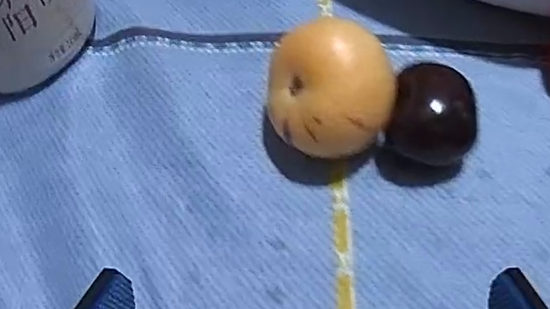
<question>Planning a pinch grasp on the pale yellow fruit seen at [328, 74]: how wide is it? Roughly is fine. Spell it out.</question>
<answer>Four centimetres.</answer>
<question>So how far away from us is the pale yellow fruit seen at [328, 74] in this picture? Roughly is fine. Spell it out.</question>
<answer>Fourteen centimetres.</answer>
